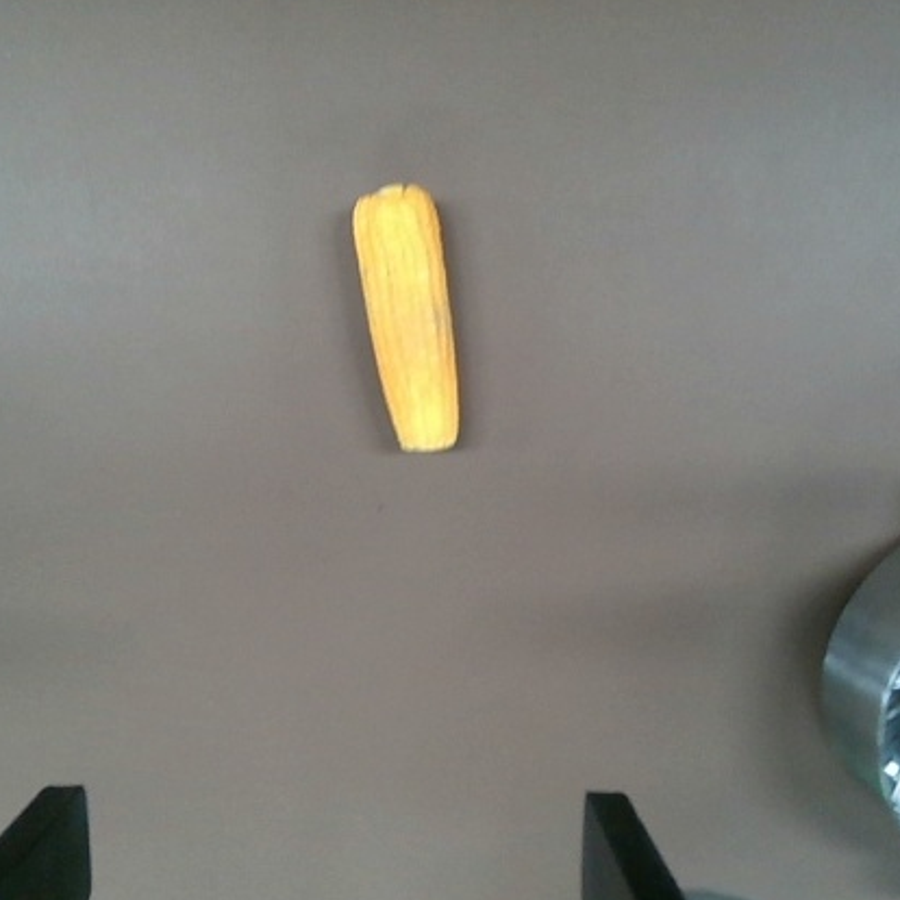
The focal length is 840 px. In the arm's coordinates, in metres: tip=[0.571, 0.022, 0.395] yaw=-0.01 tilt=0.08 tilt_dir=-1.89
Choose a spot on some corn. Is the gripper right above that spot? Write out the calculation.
Corn: pixel (396, 218)
Spot straight below the gripper: (390, 483)
Error right in the picture ≈ 0.007 m
Error up in the picture ≈ 0.159 m
Picture right, in the arm's axes = (cos(yaw), sin(yaw)) = (cos(-0.01), sin(-0.01)) = (1.000, -0.010)
Picture up, in the arm's axes = (-sin(yaw), cos(yaw)) = (0.010, 1.000)
Move = error right · picture right + error up · picture up = 0.007 · (1.000, -0.010) + 0.159 · (0.010, 1.000) = (0.009, 0.159) m
Target = tip + move = (0.571, 0.022) + (0.009, 0.159) = (0.580, 0.181) m
Distance to move = √(0.009² + 0.159²) = 0.159 m
Lined up (within 0.02 m)? 0.159 ≥ 0.02, so no
